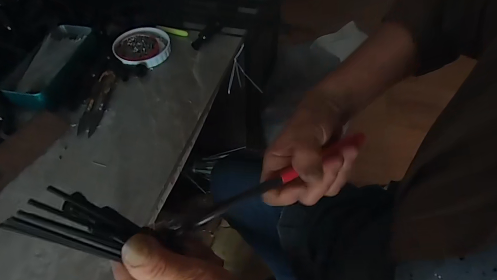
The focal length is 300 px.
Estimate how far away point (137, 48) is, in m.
0.478
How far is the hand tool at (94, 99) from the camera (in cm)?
41.9
